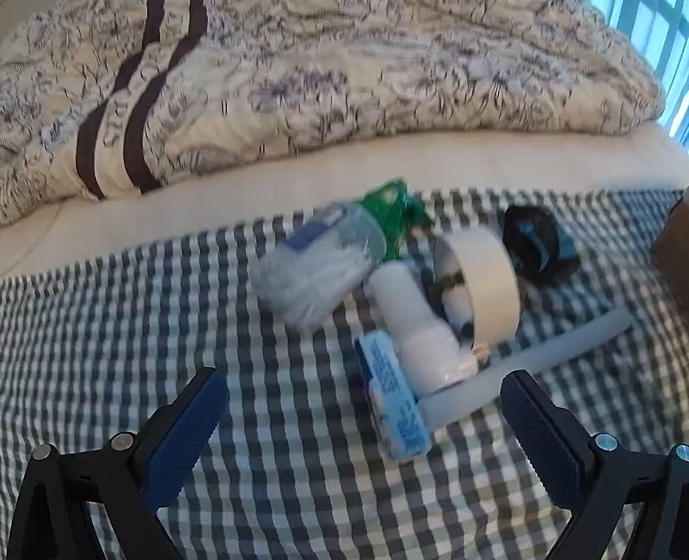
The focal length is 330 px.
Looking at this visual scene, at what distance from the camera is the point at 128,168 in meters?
0.341

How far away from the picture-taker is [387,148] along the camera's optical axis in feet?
1.192

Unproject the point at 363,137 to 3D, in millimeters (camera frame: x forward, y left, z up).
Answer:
(364, -20, 166)

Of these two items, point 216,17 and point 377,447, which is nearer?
point 377,447

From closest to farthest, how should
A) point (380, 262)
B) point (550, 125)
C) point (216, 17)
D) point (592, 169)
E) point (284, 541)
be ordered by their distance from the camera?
point (284, 541)
point (380, 262)
point (592, 169)
point (550, 125)
point (216, 17)

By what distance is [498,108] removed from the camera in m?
0.337

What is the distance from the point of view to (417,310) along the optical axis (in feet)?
0.699

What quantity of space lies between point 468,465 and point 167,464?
177mm

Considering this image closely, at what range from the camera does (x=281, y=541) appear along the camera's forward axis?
0.153 m

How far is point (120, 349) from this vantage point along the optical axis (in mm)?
236

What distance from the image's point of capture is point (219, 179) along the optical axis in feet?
1.173

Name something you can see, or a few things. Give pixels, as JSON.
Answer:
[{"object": "smooth white tube", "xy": [528, 366]}]

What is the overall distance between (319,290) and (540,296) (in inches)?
6.86

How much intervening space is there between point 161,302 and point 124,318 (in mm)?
42

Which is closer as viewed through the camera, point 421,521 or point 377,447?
point 421,521

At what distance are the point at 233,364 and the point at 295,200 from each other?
175 mm

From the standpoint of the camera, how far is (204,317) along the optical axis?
0.252 meters

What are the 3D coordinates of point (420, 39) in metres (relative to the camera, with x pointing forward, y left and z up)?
(0.387, -0.105, 0.352)
